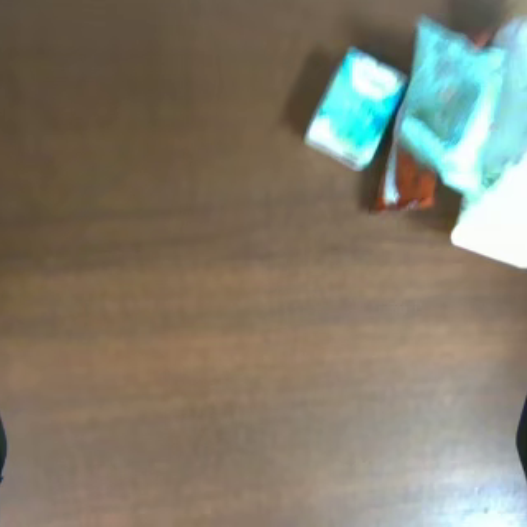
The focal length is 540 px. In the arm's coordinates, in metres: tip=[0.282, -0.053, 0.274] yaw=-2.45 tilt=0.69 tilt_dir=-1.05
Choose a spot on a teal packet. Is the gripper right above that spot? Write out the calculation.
Teal packet: at (359, 101)
Where the gripper would land: (201, 367)
Gap right in the image ≈ 0.109 m
Gap up in the image ≈ 0.196 m
Image right, in the arm's axes = (cos(yaw), sin(yaw)) = (cos(-2.45), sin(-2.45)) = (-0.770, -0.638)
Image up, in the arm's axes = (-sin(yaw), cos(yaw)) = (0.638, -0.770)
Move = gap right · image right + gap up · image up = 0.109 · (-0.770, -0.638) + 0.196 · (0.638, -0.770) = (0.041, -0.220) m
Goal = tip + move = (0.282, -0.053) + (0.041, -0.220) = (0.323, -0.273) m
Distance to move = √(0.041² + (-0.220)²) = 0.224 m
Lined up (within 0.02 m)? 0.224 ≥ 0.02, so no
